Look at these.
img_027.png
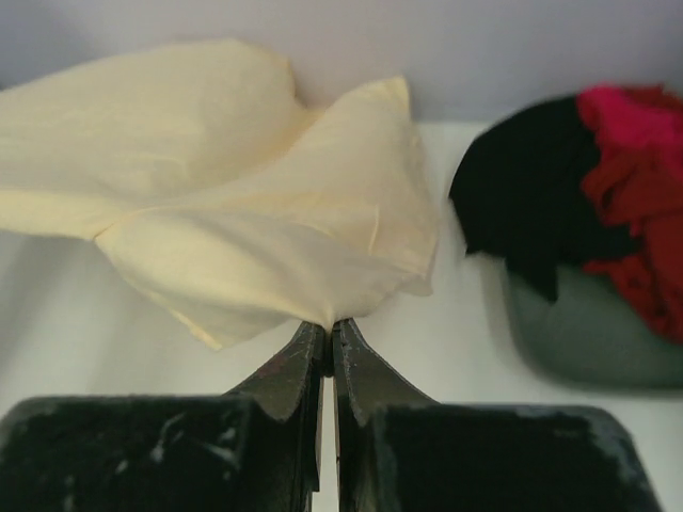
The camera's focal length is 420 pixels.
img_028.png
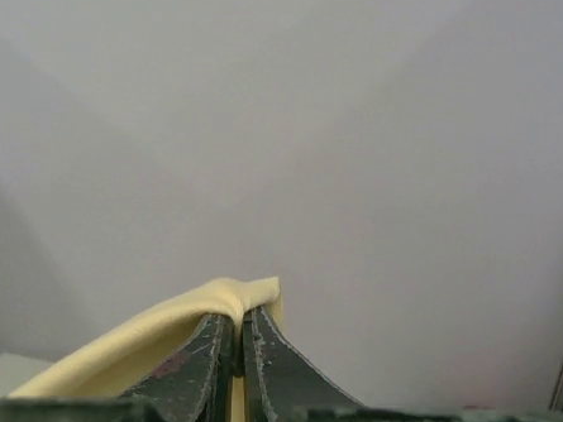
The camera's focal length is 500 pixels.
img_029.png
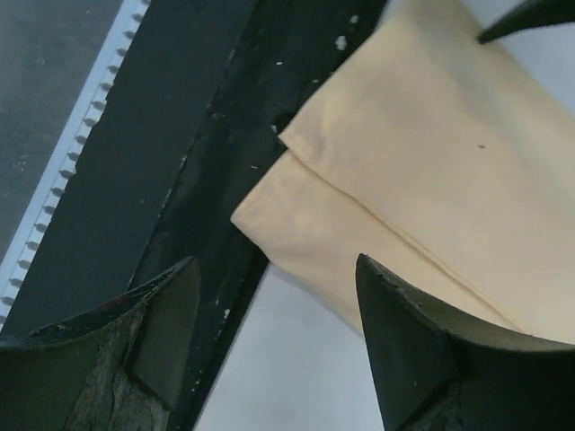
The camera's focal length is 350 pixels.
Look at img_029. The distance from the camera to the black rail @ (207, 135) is 0.21 m.
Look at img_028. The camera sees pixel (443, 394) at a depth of 0.90 m.
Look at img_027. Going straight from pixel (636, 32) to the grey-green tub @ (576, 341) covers 0.39 m.
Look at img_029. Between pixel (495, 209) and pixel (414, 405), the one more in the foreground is pixel (414, 405).
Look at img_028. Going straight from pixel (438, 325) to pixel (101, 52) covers 0.70 m.
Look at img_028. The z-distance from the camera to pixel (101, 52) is 0.76 m.
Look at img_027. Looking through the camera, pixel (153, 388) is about 0.51 m away.
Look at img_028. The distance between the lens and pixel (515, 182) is 0.72 m.
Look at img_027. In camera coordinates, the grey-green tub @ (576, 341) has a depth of 0.46 m.
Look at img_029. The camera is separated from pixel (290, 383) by 0.22 m.
